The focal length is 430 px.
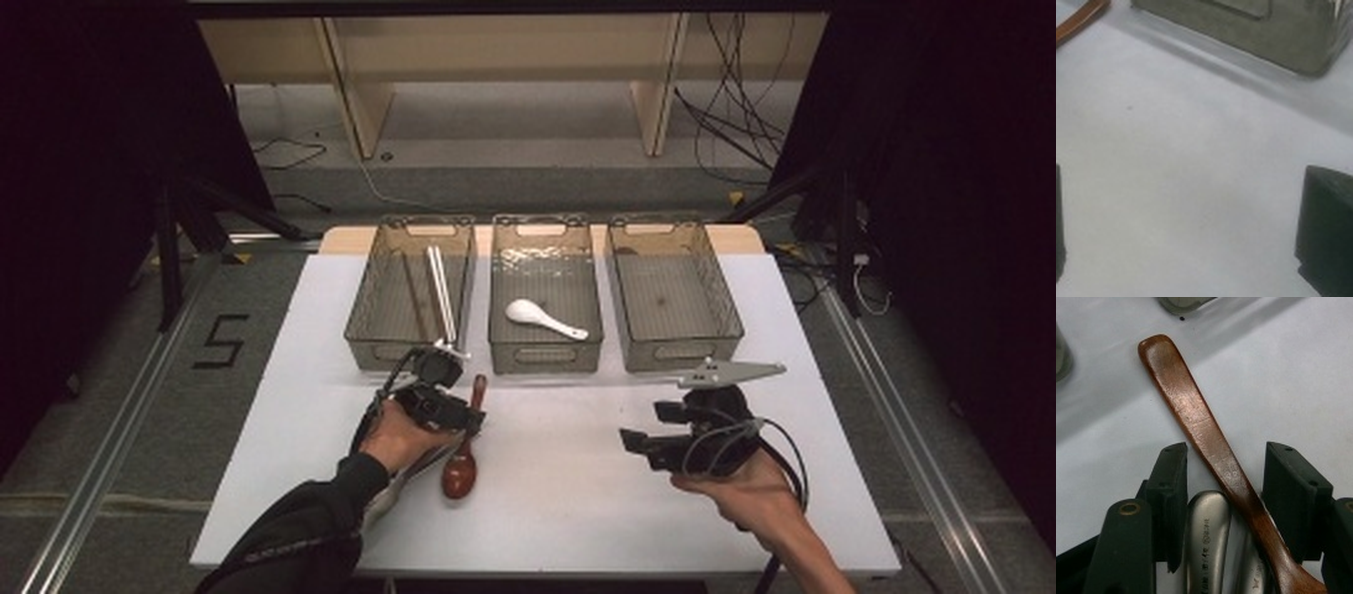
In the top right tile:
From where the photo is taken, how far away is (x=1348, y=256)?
0.085m

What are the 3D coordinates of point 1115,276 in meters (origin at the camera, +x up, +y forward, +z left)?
(-0.064, 0.208, 0.044)

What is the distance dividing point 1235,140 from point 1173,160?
37 millimetres

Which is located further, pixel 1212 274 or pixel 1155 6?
pixel 1155 6

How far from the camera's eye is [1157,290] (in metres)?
0.203

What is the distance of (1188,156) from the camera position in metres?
0.242

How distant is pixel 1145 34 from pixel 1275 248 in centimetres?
17.0

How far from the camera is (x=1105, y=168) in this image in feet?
0.793

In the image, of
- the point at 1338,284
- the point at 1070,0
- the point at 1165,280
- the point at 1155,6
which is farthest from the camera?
the point at 1070,0

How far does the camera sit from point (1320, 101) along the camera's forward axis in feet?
0.833

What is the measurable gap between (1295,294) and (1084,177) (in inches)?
4.98

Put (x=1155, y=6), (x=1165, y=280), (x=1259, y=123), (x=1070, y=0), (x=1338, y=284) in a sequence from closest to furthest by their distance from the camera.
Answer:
(x=1338, y=284) < (x=1165, y=280) < (x=1259, y=123) < (x=1155, y=6) < (x=1070, y=0)

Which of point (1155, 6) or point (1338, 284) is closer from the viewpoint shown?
point (1338, 284)

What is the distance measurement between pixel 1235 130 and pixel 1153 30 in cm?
10.2

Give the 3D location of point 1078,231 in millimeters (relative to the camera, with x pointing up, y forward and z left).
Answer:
(-44, 222, 68)

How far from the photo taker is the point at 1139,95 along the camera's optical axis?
26.8 centimetres

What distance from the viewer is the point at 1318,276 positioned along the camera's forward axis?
0.313 feet

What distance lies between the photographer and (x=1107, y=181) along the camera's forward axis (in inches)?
9.32

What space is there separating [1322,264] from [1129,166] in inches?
6.39

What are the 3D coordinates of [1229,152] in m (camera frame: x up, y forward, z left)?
(-0.002, 0.241, -0.013)

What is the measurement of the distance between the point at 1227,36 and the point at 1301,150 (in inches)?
3.44

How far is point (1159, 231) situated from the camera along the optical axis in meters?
0.219

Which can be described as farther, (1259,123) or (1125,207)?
(1259,123)
